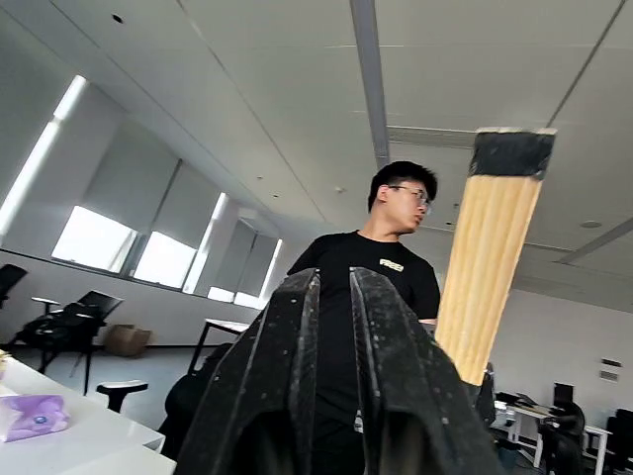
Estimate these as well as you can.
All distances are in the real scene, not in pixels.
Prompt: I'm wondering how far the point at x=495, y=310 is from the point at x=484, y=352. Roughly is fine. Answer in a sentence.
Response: The distance of the point at x=484, y=352 from the point at x=495, y=310 is about 0.02 metres.

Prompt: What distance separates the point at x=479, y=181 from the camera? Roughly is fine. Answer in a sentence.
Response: Measured from the camera, the point at x=479, y=181 is 0.10 metres away.

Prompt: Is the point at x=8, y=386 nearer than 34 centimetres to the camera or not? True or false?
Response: false

